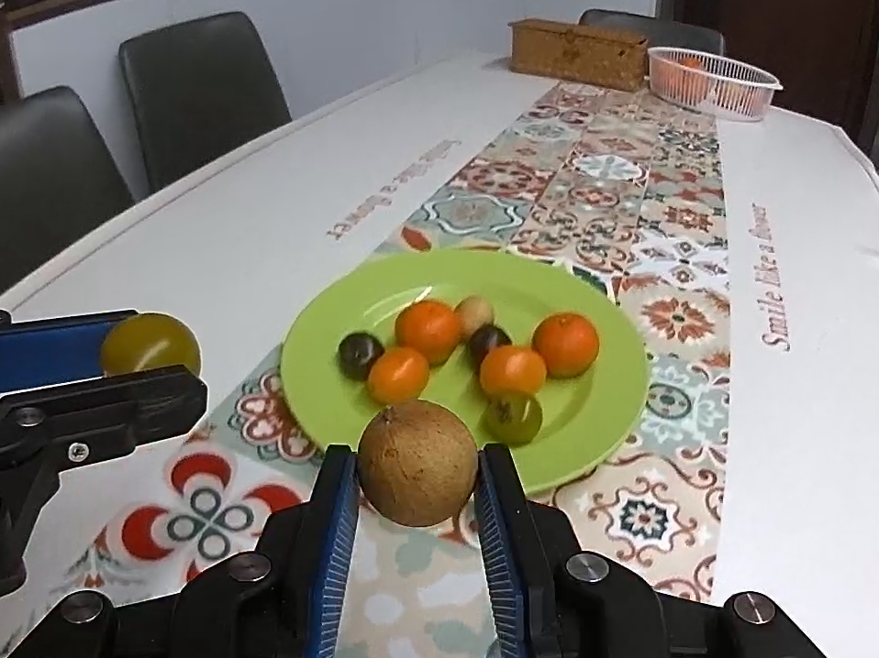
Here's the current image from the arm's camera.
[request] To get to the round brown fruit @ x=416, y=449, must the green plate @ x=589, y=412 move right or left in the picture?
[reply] left
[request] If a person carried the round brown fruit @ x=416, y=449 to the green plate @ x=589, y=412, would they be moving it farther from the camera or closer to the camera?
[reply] farther
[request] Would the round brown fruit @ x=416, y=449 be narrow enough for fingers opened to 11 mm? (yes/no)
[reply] no
